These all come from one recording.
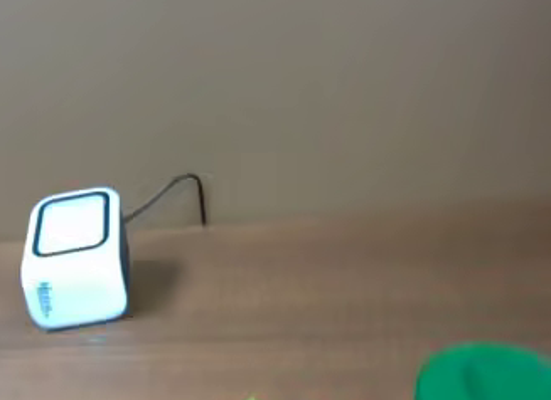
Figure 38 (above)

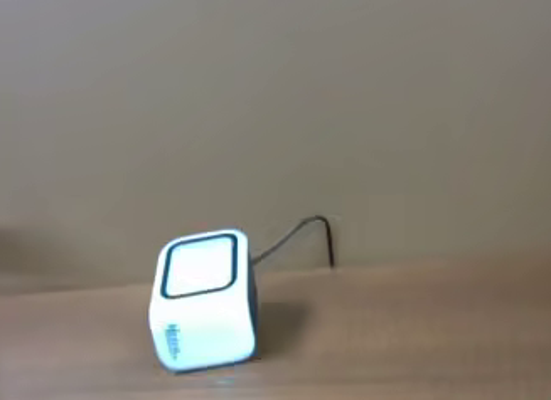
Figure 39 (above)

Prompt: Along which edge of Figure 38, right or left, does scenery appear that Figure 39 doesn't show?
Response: Right

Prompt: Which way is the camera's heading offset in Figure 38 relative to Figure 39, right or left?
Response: Right

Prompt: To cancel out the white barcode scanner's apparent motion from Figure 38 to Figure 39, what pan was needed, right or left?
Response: Right

